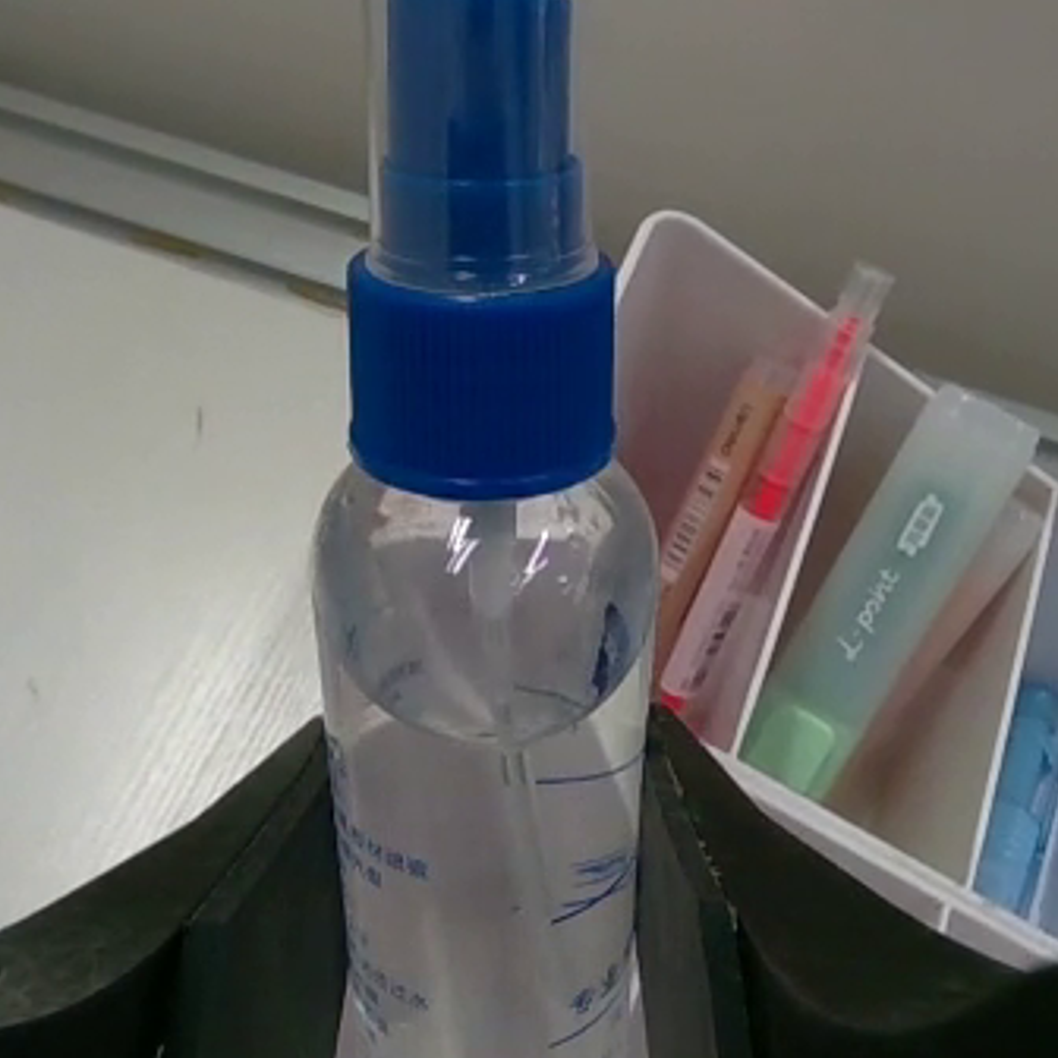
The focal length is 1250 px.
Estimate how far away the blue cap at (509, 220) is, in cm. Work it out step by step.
Actual size ≈ 1.7 cm
Opposite edges: (376, 220), (587, 220)
Apparent size = 587 − 376 = 211 px
Depth = focal length × actual size ÷ apparent size = 1250 × 1.7 ÷ 211 = 10.1 cm
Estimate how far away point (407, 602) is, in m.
0.107
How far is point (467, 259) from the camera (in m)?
0.097
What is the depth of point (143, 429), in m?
0.366
